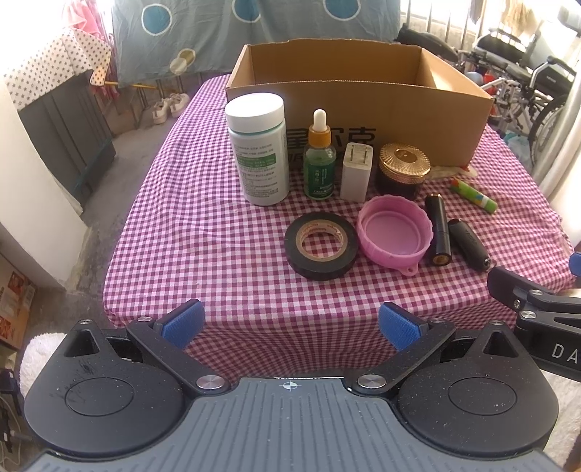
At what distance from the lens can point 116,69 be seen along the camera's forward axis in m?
1.18

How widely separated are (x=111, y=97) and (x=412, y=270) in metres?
1.95

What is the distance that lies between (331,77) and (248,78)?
144 millimetres

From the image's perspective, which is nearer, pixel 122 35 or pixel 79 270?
pixel 79 270

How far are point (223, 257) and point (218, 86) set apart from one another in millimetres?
426

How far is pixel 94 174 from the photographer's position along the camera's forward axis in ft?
3.18

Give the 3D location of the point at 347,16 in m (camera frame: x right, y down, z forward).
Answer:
(0.304, -1.211, 1.090)

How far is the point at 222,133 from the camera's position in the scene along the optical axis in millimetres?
362

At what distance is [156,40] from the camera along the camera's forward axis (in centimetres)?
109.9

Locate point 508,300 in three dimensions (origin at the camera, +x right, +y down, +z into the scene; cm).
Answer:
(11.4, 3.2, 10.7)

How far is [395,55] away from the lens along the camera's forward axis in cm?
34.7

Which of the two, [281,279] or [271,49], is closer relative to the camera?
[281,279]

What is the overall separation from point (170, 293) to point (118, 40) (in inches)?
68.00

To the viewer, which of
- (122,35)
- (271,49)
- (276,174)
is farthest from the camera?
(122,35)

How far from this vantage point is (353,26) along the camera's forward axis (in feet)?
3.72

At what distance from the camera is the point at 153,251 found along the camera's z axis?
244 mm

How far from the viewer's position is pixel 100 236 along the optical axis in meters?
0.84

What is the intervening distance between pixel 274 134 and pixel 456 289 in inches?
8.03

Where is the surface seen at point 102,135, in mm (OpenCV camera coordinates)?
(-886, -489, 982)

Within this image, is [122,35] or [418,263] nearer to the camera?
[418,263]

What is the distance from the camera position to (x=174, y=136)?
1.197 ft

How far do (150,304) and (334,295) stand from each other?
0.512 ft

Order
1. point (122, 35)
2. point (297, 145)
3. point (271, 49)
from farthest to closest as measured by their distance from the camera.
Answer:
1. point (122, 35)
2. point (271, 49)
3. point (297, 145)
